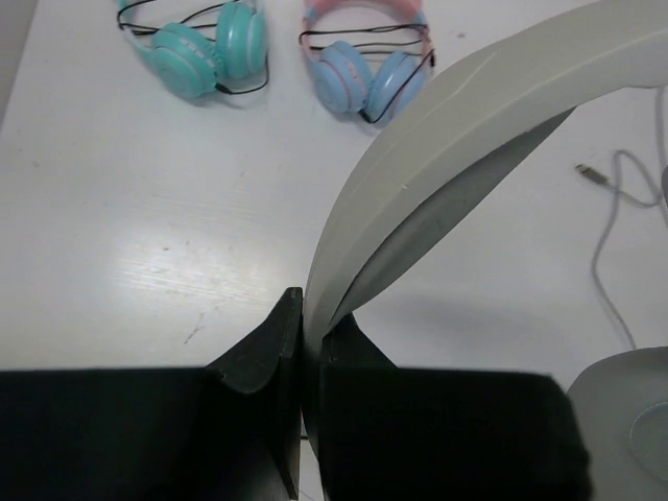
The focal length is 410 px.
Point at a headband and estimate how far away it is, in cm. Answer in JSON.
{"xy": [449, 104], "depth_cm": 8.2}
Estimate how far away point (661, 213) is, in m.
0.63
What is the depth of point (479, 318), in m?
0.55
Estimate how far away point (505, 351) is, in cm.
54.8
